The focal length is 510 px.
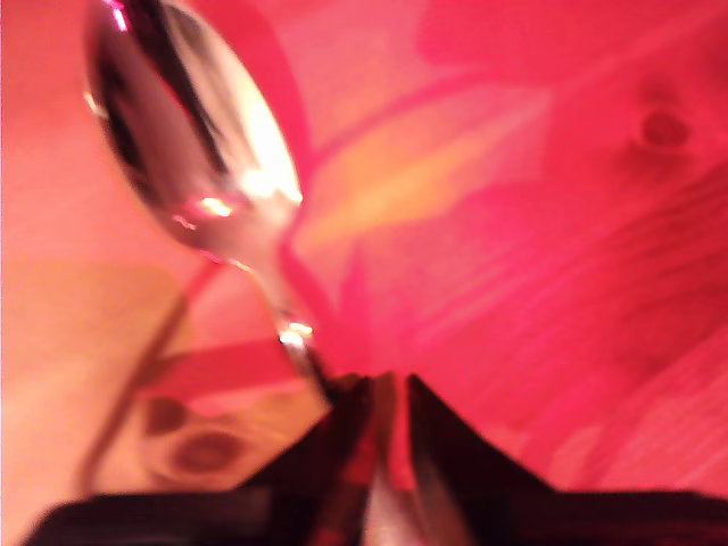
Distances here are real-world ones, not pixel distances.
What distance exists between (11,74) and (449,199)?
0.117m

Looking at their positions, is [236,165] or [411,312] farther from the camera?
[411,312]

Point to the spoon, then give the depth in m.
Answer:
[198,147], 0.121 m

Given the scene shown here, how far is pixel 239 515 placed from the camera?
0.182ft

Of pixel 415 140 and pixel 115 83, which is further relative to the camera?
pixel 415 140

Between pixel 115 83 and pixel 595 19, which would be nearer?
pixel 115 83

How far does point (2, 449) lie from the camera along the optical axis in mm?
130

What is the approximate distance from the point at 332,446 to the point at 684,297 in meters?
0.134

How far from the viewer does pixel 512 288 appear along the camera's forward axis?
0.513ft

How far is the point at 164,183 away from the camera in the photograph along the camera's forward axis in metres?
0.123

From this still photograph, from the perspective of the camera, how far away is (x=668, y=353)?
0.554ft

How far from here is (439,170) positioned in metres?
0.150

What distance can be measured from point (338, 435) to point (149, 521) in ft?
0.154

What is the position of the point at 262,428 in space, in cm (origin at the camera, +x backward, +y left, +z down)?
(-14.3, 3.2, 4.0)

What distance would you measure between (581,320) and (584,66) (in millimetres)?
78

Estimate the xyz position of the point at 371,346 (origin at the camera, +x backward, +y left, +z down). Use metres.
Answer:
(-0.146, 0.002, 0.018)

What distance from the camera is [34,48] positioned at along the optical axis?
127 millimetres

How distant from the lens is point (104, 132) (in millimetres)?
123
